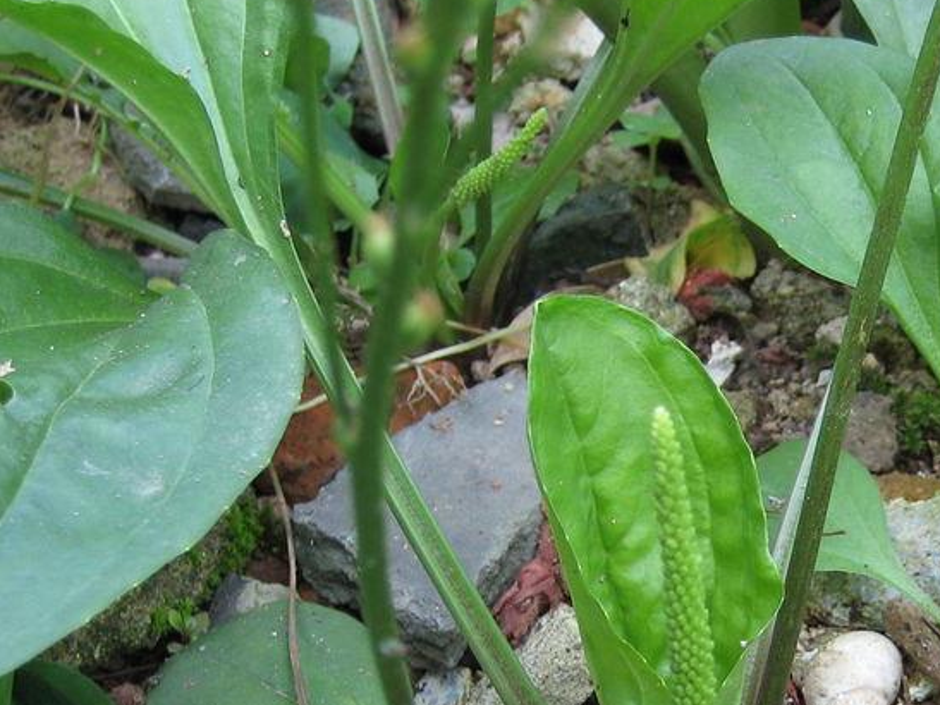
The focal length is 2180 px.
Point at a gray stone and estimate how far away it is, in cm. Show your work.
Pixel: (461, 502)
Opposite edges: (351, 600), (524, 377)
Size in the image = √((524 − 351)² + (600 − 377)²) = 282 px
Physical size ≈ 4.7 cm
Depth = focal length × physical size / size in the image = 2180 × 4.7 / 282 = 36.3 cm
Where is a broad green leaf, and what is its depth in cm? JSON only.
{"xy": [622, 520], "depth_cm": 30.3}
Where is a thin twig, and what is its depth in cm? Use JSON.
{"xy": [308, 698], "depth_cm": 33.5}
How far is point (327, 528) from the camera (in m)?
0.355
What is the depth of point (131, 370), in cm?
28.4
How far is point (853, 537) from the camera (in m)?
0.342
